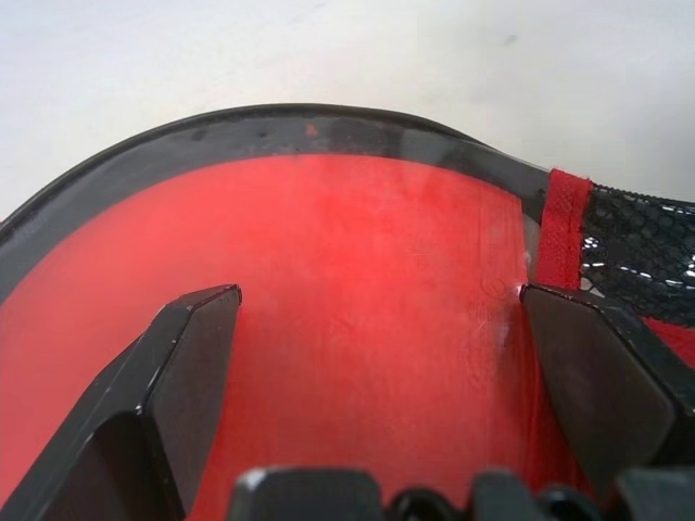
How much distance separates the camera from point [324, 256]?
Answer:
I'd say 11.7 centimeters.
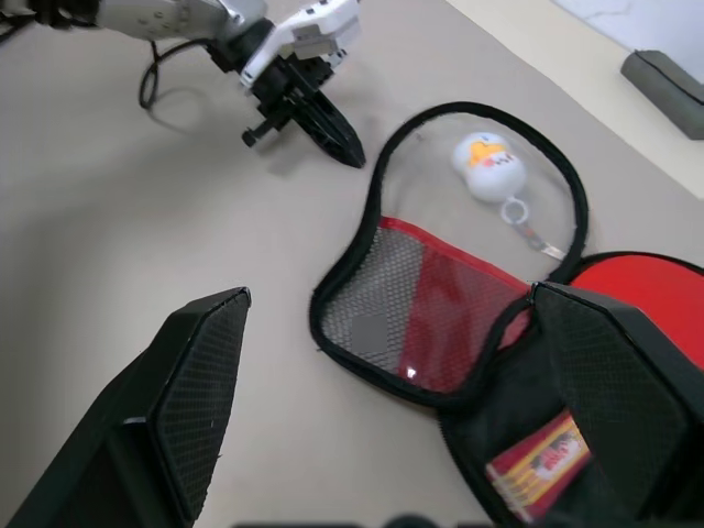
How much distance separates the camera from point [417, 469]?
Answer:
I'd say 24.1 centimeters.
